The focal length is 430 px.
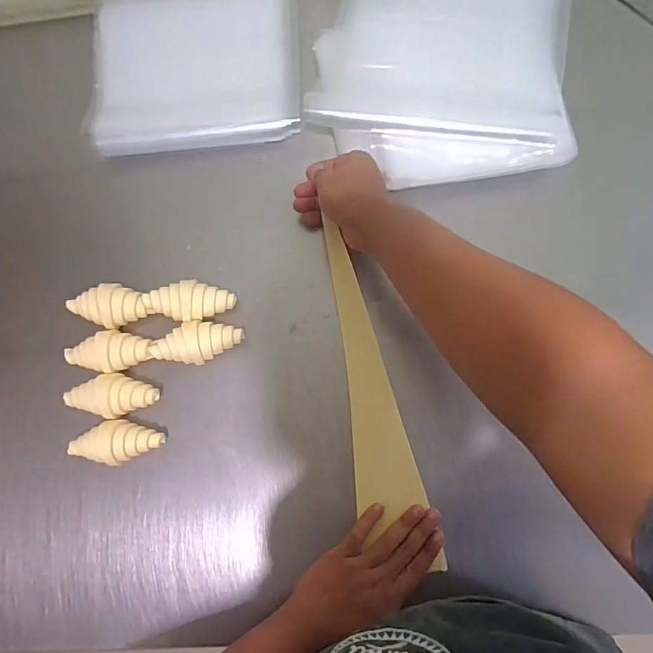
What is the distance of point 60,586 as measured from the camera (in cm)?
44.1

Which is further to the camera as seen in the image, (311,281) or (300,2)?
(300,2)

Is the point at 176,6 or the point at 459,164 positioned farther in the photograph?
the point at 176,6

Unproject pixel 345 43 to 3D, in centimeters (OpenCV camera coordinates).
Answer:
(2.0, -32.5, 54.1)

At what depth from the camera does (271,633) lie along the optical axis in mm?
365

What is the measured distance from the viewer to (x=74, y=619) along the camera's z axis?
43.3cm

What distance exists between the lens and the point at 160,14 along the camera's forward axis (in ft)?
1.923

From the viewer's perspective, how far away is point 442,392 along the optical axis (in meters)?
0.478

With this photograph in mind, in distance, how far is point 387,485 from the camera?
0.444m

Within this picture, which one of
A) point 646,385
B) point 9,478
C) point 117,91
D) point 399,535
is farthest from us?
point 117,91

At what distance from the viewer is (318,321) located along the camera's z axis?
497 mm

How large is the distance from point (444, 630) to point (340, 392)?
0.798 feet

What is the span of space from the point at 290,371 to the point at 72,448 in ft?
0.834

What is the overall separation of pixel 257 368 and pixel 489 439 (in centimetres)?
26.8

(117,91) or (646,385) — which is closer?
(646,385)

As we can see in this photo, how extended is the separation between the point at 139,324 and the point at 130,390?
92mm

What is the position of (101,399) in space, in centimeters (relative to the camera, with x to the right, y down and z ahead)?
(-24.3, 8.0, 44.7)

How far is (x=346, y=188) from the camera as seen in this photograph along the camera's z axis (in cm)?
43.5

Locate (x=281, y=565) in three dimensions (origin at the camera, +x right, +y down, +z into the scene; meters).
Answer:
(-0.047, 0.254, 0.428)

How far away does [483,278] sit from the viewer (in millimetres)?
335

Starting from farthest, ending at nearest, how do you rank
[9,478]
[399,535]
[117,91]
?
[117,91] > [9,478] > [399,535]

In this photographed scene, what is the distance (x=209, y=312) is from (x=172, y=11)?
1.332ft

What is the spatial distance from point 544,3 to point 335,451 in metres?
0.540
